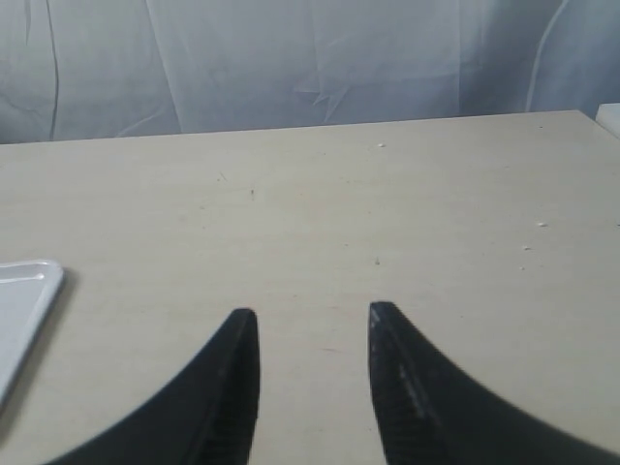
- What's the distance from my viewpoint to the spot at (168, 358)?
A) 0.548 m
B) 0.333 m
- B) 0.333 m
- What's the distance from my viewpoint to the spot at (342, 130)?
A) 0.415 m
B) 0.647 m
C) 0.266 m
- B) 0.647 m
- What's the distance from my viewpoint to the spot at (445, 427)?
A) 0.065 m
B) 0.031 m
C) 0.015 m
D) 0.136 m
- A) 0.065 m
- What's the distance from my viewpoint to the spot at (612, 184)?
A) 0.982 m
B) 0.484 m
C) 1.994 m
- B) 0.484 m
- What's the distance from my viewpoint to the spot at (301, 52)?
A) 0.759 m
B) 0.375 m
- A) 0.759 m
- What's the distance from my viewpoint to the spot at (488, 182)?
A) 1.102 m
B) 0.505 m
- B) 0.505 m
